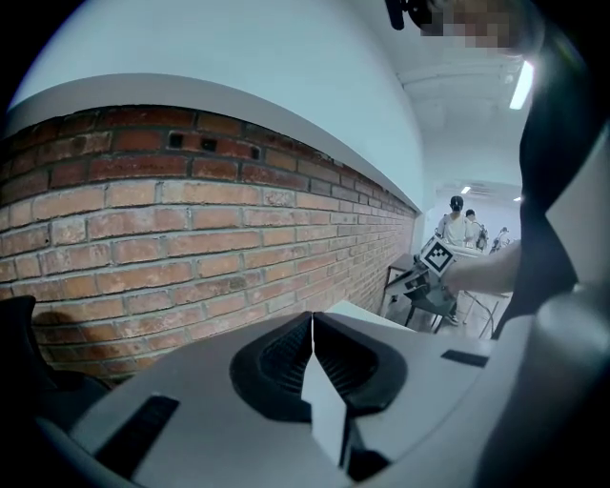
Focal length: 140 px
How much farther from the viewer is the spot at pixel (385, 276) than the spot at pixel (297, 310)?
About 81.8 centimeters.
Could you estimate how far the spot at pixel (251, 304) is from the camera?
About 40.6 centimeters.
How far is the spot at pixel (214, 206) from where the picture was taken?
About 30.2 centimeters.
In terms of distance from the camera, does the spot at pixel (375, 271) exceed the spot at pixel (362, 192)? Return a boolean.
True
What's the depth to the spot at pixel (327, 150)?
About 42.0 centimeters.
